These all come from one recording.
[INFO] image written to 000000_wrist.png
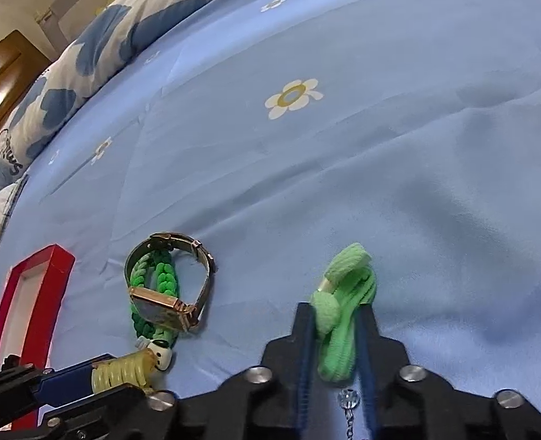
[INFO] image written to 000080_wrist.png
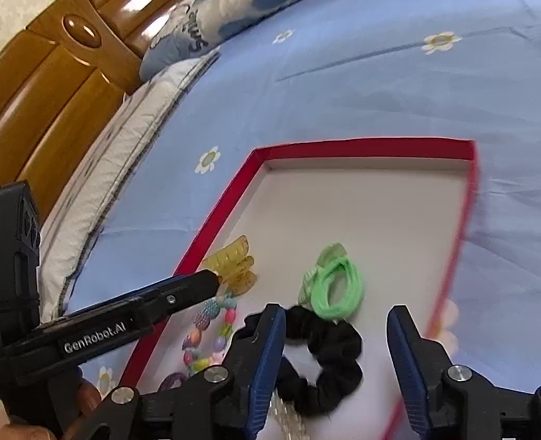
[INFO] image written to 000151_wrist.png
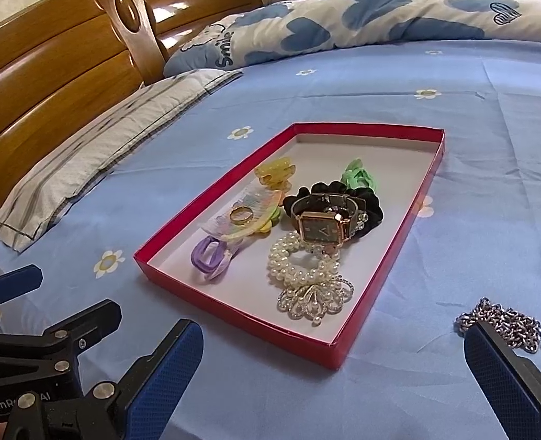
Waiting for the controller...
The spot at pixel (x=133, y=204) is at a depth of 44.5 centimetres.
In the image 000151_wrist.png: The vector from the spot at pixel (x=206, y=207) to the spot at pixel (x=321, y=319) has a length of 19.2 centimetres.
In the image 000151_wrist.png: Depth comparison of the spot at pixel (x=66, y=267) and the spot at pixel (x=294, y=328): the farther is the spot at pixel (x=66, y=267).
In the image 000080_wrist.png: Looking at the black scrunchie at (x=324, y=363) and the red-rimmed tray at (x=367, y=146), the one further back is the red-rimmed tray.
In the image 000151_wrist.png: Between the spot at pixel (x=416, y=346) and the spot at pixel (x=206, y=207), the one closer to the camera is the spot at pixel (x=416, y=346).
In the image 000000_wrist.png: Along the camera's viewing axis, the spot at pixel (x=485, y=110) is 14.1 centimetres out.
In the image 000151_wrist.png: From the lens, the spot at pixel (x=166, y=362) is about 8.7 centimetres away.
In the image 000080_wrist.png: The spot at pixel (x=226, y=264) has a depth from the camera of 23.6 centimetres.
